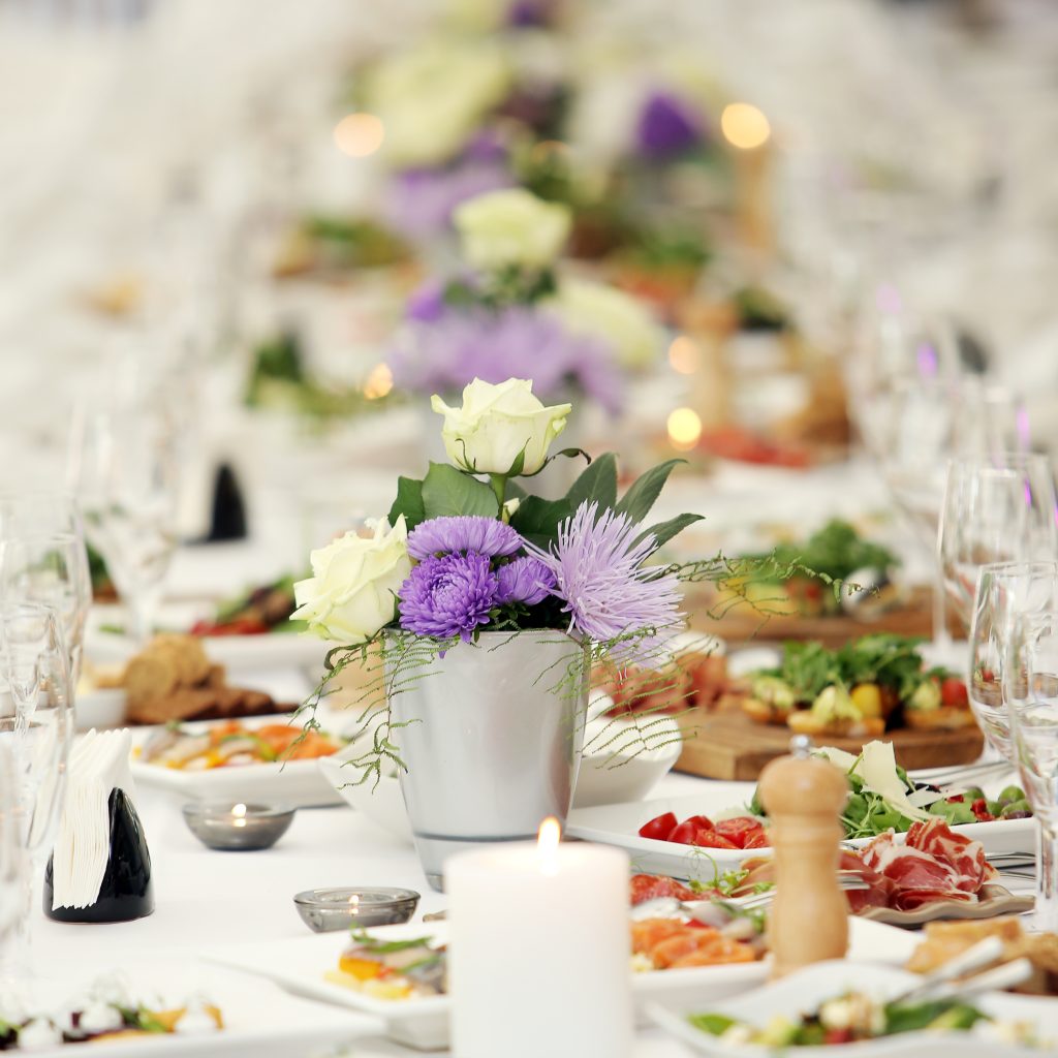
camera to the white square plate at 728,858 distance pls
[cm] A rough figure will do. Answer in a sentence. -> From where the picture was taken, the white square plate at 728,858 is about 167 cm away.
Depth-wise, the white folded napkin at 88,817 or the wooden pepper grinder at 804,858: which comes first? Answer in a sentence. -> Comparing how far the white folded napkin at 88,817 and the wooden pepper grinder at 804,858 are from the camera, the nearer is the wooden pepper grinder.
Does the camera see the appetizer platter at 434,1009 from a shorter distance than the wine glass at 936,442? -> yes
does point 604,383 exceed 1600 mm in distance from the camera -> yes
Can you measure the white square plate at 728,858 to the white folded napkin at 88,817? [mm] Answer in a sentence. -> The vector from the white square plate at 728,858 to the white folded napkin at 88,817 has a length of 367 mm.
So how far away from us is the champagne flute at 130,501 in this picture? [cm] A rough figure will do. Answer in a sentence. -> The distance from the camera to the champagne flute at 130,501 is 247 cm.
